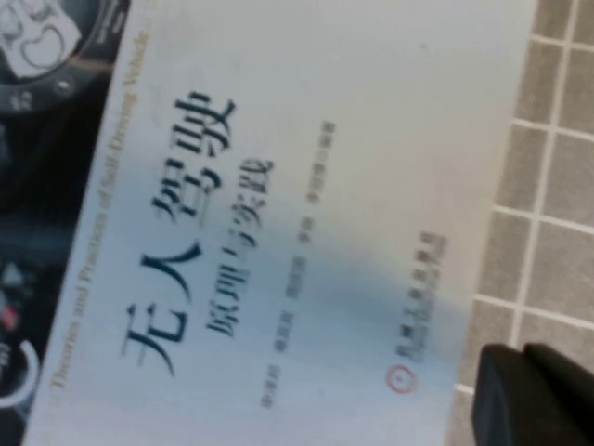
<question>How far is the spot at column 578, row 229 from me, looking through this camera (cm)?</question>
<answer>Maybe 24.6 centimetres.</answer>
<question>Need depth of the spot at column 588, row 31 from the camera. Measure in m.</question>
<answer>About 0.255 metres from the camera.</answer>
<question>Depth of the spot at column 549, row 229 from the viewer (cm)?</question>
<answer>It's roughly 24.7 centimetres from the lens.</answer>
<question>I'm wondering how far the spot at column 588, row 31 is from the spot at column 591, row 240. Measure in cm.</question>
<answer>9.5 centimetres</answer>
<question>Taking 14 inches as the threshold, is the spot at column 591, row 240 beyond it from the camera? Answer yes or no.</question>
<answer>no</answer>
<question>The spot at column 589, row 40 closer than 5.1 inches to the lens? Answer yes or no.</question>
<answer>no</answer>
